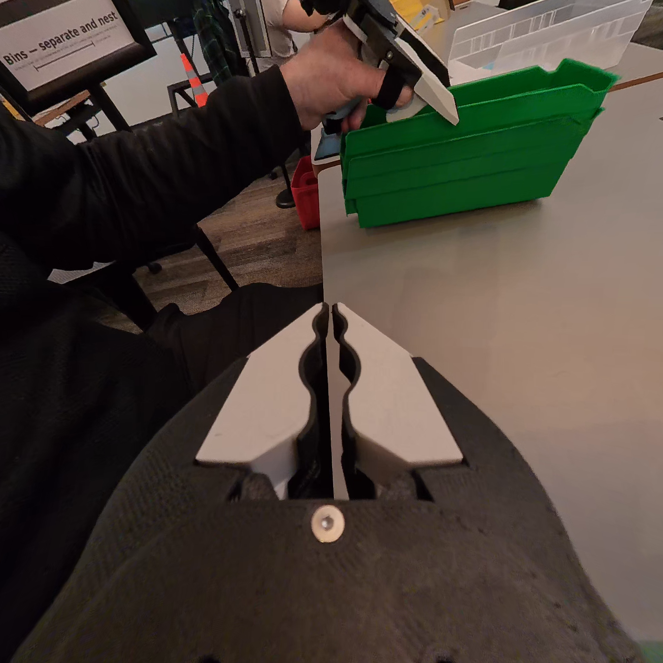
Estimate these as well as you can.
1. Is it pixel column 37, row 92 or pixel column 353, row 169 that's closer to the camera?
pixel column 353, row 169
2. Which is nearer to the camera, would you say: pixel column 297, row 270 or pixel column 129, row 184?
pixel column 129, row 184
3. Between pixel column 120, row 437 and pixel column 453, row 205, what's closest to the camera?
pixel column 120, row 437
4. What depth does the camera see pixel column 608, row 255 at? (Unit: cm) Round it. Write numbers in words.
thirty-two centimetres
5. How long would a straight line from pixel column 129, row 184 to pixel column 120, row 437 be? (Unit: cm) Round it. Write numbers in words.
twenty-eight centimetres
